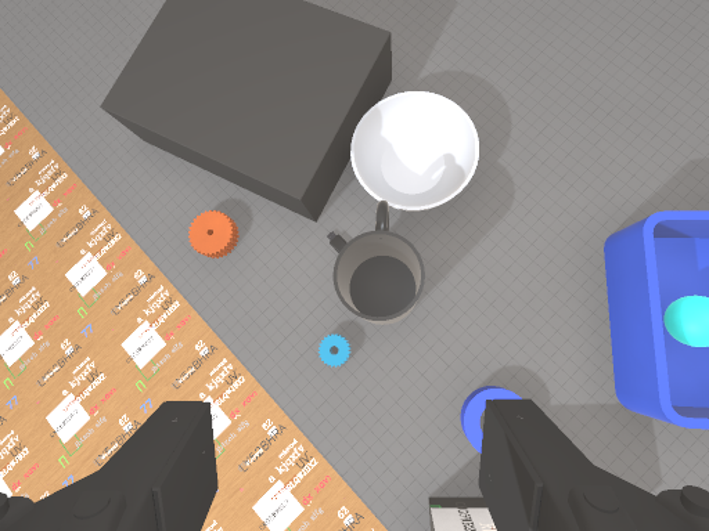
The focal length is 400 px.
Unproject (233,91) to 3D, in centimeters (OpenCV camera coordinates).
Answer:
(-11.2, -16.0, 36.9)

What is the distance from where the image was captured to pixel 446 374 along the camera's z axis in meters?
0.372

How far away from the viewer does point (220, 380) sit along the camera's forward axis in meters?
1.318

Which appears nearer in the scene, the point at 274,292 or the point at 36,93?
the point at 274,292

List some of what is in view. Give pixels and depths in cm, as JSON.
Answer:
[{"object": "bin", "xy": [643, 315], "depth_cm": 31.5}, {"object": "box", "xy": [255, 93], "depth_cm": 36.6}, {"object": "gear", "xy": [328, 353], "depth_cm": 37.2}, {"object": "bowl", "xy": [414, 150], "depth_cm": 41.0}, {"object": "plug", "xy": [337, 241], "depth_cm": 39.9}, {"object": "mug", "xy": [380, 273], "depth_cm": 39.1}]

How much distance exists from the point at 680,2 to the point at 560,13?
119 mm

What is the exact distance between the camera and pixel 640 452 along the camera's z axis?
344 mm

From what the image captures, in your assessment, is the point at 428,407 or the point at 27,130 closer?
the point at 428,407

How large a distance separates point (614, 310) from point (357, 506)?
1.117 m

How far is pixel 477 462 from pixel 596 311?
0.575 feet

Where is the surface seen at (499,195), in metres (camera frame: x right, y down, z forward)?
(0.144, -0.069, 0.396)

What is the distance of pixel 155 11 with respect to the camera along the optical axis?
0.480 meters

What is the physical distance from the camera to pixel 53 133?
465 millimetres

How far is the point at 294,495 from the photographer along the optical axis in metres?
1.232

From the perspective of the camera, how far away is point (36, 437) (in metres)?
1.350

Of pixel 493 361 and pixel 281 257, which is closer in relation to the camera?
pixel 493 361

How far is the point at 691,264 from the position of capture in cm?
36.3

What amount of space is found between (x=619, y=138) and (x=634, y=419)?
0.264 meters
